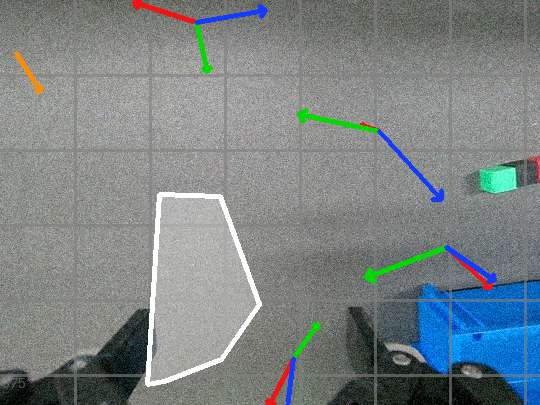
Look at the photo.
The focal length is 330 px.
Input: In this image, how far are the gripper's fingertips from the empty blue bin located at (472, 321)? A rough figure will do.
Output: about 44 centimeters
